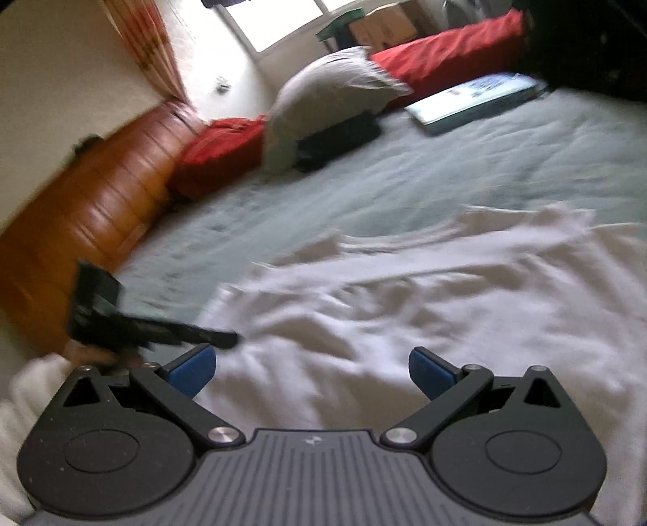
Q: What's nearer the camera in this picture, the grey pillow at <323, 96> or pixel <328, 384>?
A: pixel <328, 384>
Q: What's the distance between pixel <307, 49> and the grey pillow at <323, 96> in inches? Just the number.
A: 75.5
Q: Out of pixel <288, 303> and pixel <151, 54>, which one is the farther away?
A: pixel <151, 54>
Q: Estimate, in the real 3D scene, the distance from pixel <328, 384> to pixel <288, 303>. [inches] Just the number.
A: 4.6
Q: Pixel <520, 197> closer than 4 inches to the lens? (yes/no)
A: no
